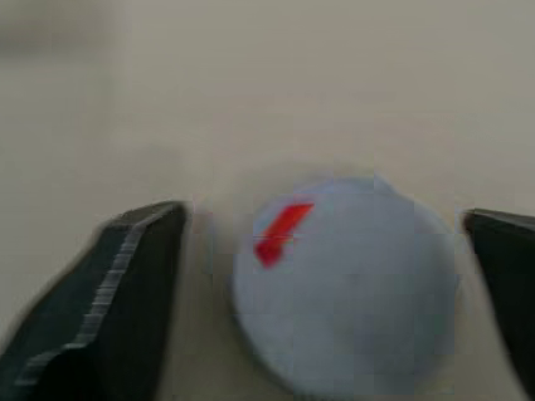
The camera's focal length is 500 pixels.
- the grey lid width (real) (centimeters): 4.4
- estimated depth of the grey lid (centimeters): 9.4
